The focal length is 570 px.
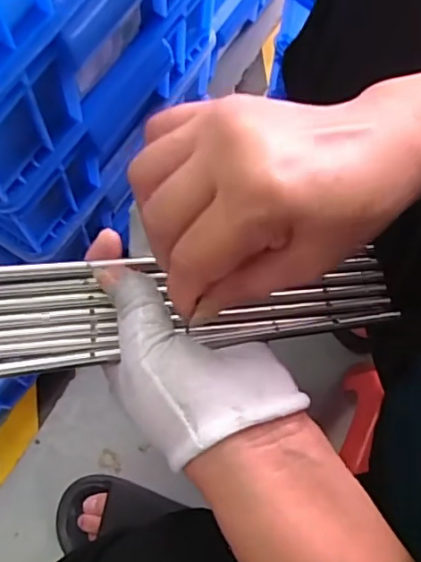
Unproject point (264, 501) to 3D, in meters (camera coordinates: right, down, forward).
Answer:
(0.022, 0.094, 0.233)

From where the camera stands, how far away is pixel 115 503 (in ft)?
1.921

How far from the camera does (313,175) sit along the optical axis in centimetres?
22.8

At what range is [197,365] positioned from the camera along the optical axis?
0.833 ft

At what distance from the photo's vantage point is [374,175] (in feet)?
0.781

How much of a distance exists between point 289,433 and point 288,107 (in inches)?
5.72

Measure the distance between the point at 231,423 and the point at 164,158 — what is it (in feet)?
0.385

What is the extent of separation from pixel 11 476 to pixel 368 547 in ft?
1.696

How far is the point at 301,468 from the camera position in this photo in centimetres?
24.5

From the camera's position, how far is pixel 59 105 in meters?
0.430

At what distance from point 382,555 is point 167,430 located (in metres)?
0.110

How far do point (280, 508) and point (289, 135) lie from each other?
0.508 feet

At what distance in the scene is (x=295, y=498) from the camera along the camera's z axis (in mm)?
239

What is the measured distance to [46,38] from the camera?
1.159ft

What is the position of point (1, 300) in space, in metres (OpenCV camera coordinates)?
(-0.104, 0.011, 0.282)

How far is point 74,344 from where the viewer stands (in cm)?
28.1

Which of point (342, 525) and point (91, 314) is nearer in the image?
point (342, 525)

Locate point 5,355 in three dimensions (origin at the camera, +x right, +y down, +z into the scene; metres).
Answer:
(-0.099, 0.038, 0.273)

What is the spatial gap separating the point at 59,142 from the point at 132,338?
23.4cm
